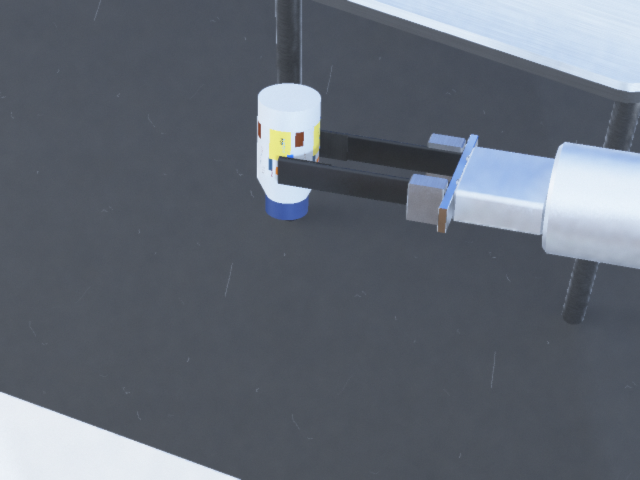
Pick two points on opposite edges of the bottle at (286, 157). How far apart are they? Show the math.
Actual span ≈ 9.4 cm
Endpoints: (285, 219), (289, 83)
Apparent span = √((289 - 285)² + (219 - 83)²) = 136 px
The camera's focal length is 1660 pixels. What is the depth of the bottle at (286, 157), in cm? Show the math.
Depth = focal length · actual span / apparent span = 1660 · 9.4 / 136 = 114.7 cm
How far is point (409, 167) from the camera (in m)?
1.147
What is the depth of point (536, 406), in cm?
197.0
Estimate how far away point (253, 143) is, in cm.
218.4
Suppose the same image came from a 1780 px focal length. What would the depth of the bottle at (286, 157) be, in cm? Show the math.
Depth = focal length · actual span / apparent span = 1780 · 9.4 / 136 = 123.0 cm
